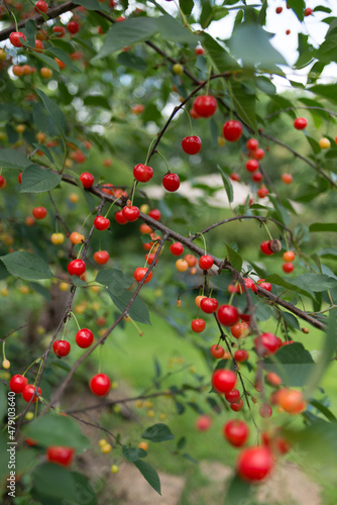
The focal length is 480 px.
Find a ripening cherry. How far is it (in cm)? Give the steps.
Position in the image: (254, 464)
Opposite edges: (239, 476), (270, 451)
Size in pixels = √((270 - 239)² + (476 - 451)²) = 40 px
True size ≈ 2.0 cm
Depth = focal length · true size / size in pixels = 480 · 2.0 / 40 = 24.0 cm
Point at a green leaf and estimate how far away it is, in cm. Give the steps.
Position in the image: (57, 432)
Opposite edges: (25, 426), (88, 439)
Size in pixels = √((88 - 25)² + (439 - 426)²) = 64 px
True size ≈ 3.5 cm
Depth = focal length · true size / size in pixels = 480 · 3.5 / 64 = 26.2 cm
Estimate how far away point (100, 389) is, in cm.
34.2
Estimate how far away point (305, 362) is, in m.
0.33
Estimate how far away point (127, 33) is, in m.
0.32
